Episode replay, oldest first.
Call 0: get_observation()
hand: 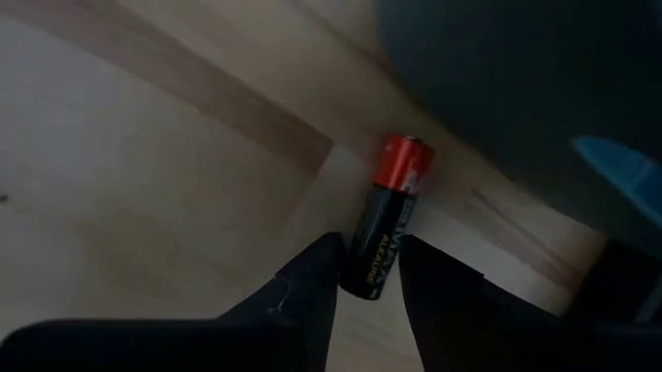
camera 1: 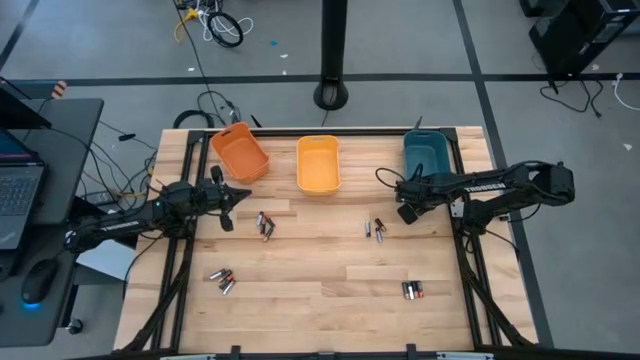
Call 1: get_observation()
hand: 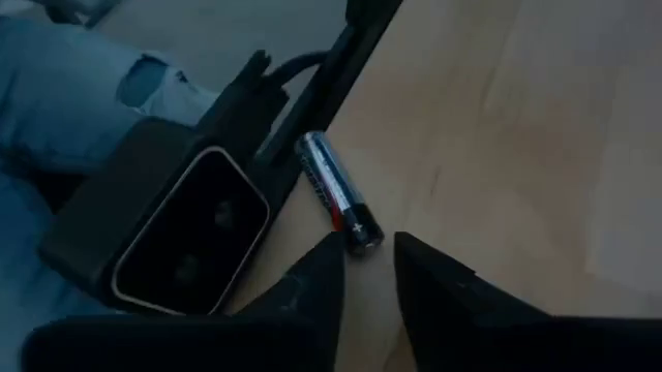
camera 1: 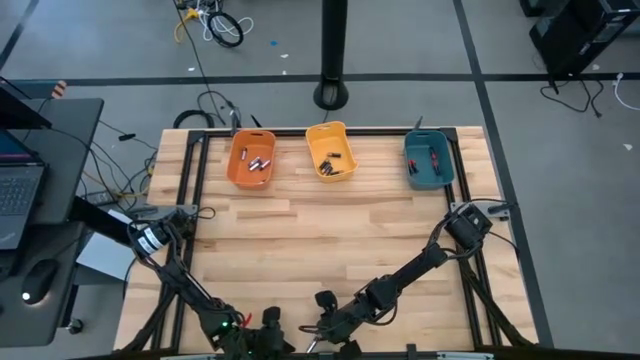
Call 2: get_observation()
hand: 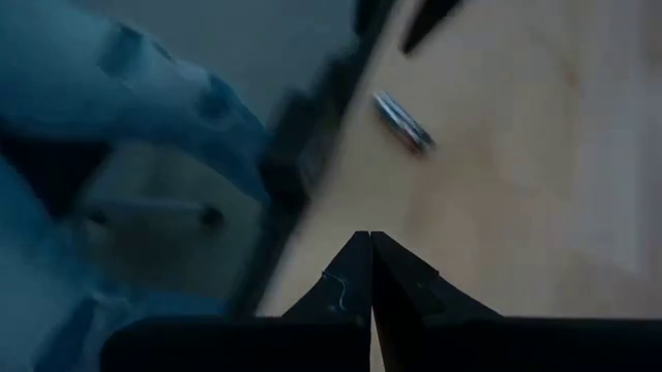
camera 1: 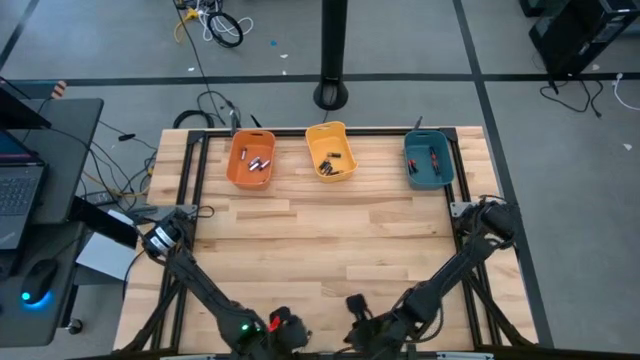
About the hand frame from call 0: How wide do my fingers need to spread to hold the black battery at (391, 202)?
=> ~0.5 inches
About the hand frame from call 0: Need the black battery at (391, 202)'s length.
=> ~1.9 inches
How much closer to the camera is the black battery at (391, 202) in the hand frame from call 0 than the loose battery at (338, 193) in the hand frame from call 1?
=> 1.0 inches
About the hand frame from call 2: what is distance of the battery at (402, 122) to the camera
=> ~8.8 inches
